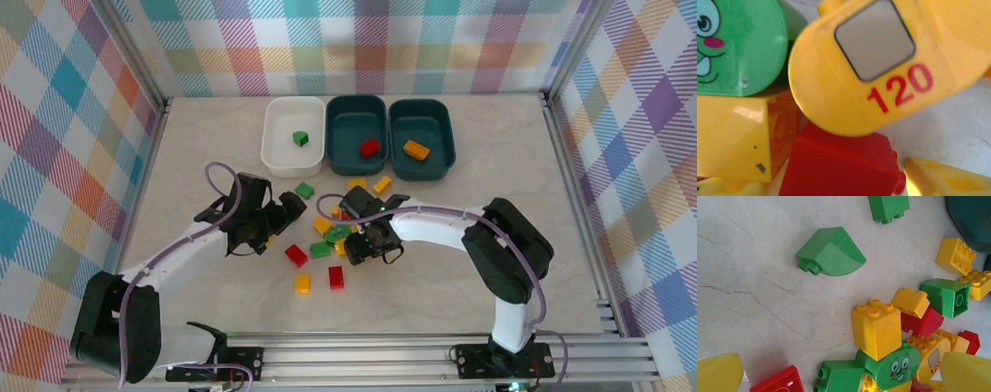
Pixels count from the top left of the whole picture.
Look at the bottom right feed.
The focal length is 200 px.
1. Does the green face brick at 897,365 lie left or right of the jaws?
Right.
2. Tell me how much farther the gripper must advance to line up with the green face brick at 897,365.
0.068 metres.
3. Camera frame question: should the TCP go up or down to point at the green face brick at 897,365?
Down.
